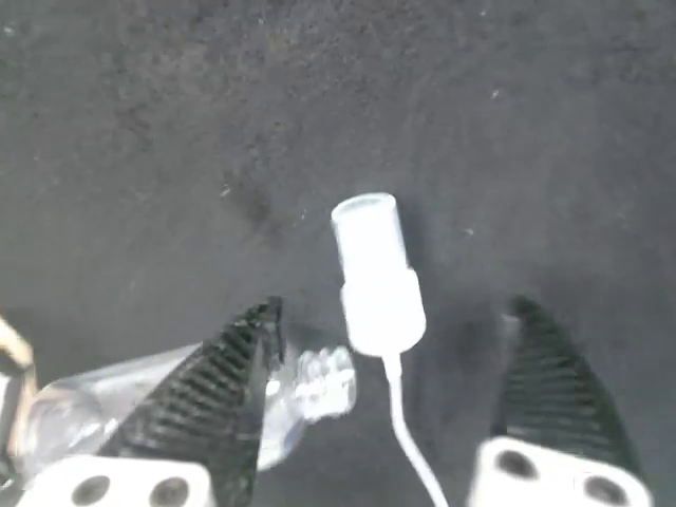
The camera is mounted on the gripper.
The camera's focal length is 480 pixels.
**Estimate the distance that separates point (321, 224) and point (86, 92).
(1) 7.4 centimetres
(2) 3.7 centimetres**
(1)

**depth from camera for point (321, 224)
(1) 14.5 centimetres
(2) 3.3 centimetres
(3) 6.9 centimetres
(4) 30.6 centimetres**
(1)

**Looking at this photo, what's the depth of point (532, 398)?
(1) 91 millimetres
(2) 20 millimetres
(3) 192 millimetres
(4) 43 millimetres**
(1)

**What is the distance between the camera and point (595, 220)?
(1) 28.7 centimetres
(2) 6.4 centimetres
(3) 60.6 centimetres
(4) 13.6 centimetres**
(4)

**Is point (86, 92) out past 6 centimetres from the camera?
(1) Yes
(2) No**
(1)

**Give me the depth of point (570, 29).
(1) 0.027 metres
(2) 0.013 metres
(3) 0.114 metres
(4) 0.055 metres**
(3)

